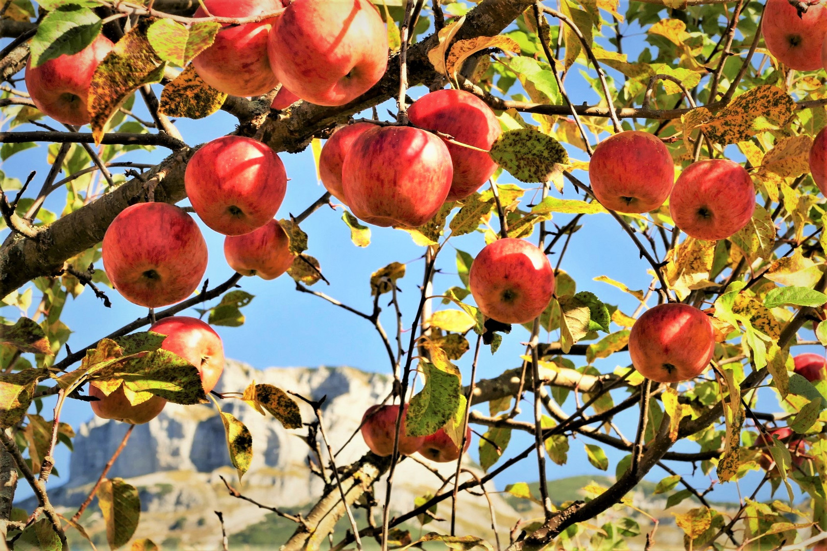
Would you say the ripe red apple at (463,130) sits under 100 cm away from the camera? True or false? true
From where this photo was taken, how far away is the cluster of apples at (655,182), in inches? about 27.8 in
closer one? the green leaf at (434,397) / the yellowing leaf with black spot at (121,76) the yellowing leaf with black spot
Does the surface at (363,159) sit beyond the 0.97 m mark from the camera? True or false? false
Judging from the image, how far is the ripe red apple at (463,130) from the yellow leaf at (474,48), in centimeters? about 6.1 cm
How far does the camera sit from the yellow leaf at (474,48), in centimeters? about 61.3 cm
